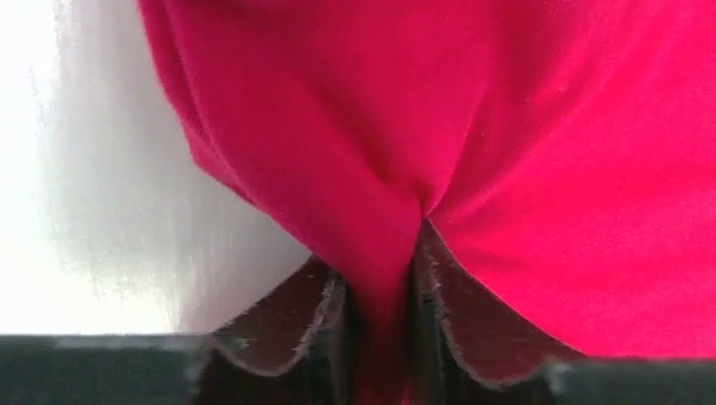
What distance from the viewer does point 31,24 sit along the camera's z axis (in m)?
0.103

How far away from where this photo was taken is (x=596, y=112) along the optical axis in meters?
0.143

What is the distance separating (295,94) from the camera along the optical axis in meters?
0.119

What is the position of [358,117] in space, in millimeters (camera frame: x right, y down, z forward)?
(0, -18, 125)

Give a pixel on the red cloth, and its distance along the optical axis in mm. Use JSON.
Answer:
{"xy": [385, 278], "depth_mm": 123}

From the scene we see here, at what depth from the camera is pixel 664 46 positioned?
0.460ft

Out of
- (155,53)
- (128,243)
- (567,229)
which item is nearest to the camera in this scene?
(155,53)

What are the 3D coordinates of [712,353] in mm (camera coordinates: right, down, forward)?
(129, 55, 212)

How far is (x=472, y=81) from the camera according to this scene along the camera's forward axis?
130 millimetres

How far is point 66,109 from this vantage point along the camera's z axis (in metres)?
0.114

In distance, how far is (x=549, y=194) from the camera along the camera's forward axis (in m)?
0.152

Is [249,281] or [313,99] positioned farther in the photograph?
[249,281]

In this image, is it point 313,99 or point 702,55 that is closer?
point 313,99

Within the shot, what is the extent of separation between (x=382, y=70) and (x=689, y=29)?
0.080 m

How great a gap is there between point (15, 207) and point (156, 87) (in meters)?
0.039

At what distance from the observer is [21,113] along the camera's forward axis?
112 mm

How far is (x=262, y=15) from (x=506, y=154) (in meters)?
0.065

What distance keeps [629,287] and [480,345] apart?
12.5cm
